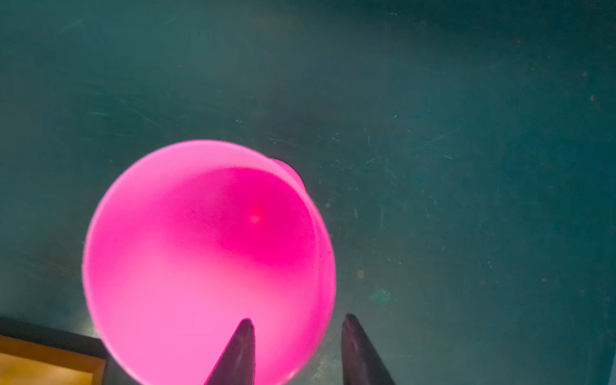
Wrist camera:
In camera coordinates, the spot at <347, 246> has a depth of twenty-six centimetres.
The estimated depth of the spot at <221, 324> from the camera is thirteen centimetres.
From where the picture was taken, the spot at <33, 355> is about twenty-five centimetres away.
